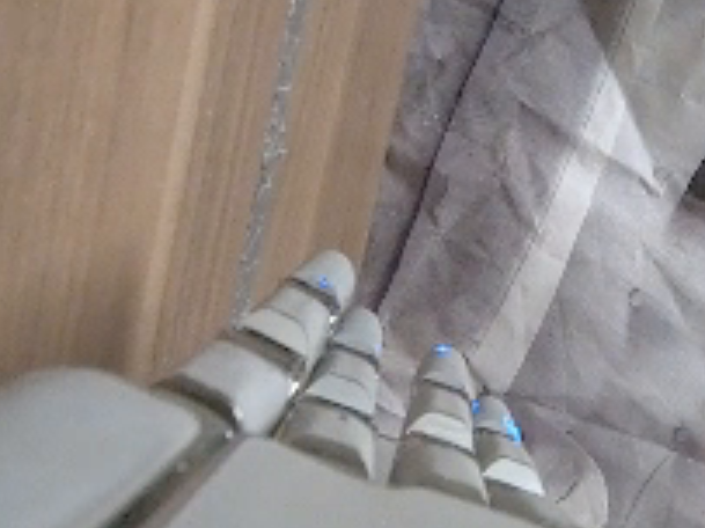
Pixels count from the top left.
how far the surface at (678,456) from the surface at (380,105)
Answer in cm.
31.4 centimeters
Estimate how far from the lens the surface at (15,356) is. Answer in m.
0.186 meters
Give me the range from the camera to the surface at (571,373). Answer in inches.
21.3 inches
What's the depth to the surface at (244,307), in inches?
12.9 inches
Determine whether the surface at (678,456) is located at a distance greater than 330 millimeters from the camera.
Yep
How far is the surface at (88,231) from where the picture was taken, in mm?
202 millimeters
